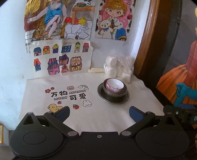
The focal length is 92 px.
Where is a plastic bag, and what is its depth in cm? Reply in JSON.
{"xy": [118, 69], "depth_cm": 59.1}
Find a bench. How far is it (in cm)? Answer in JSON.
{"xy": [110, 118], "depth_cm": 37.4}
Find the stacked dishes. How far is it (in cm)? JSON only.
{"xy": [113, 91], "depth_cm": 43.0}
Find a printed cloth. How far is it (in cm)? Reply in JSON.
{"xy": [68, 94], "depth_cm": 44.6}
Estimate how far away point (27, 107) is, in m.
0.324
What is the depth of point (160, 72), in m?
0.708
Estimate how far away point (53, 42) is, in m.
0.418
